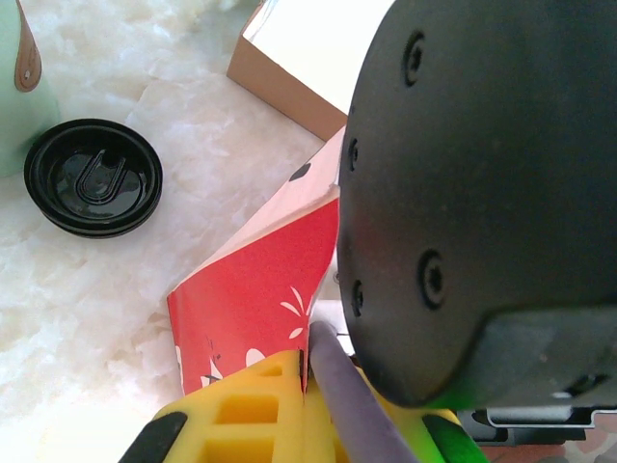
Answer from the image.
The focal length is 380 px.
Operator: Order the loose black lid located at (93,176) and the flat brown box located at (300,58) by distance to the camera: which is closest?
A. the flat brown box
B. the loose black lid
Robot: B
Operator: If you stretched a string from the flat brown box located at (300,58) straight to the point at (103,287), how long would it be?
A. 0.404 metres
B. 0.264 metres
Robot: B
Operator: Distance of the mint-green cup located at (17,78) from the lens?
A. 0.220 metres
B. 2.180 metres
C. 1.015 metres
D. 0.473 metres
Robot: A
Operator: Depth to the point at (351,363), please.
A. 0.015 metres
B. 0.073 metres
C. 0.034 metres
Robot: B
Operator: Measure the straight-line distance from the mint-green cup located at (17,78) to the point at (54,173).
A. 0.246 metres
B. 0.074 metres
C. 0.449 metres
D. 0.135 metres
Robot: B
